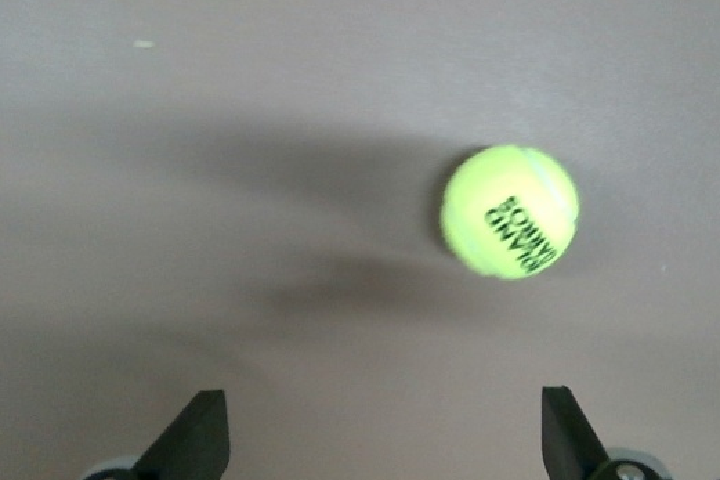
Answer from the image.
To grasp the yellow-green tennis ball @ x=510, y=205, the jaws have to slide right.
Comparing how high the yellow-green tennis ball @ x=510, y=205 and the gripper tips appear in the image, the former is higher.
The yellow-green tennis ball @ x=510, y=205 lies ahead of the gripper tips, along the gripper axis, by 9.4 cm.
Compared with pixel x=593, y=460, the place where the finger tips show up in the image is higher.
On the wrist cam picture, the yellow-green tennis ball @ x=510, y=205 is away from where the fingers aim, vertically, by 4.9 cm up.
